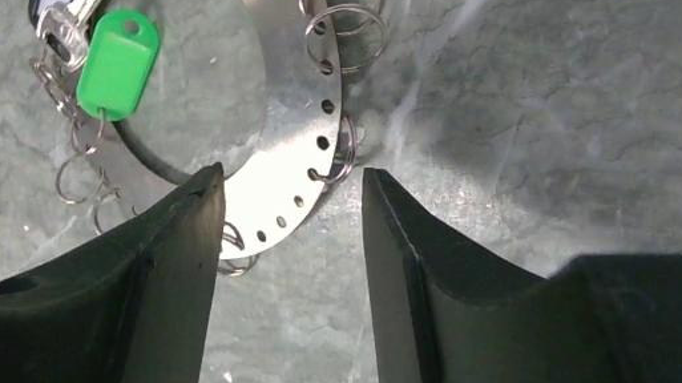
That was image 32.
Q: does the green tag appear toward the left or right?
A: left
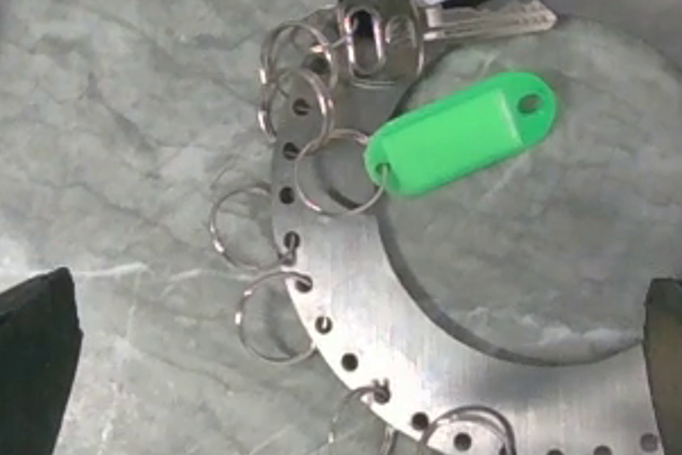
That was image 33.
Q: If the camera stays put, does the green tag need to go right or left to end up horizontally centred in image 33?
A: left
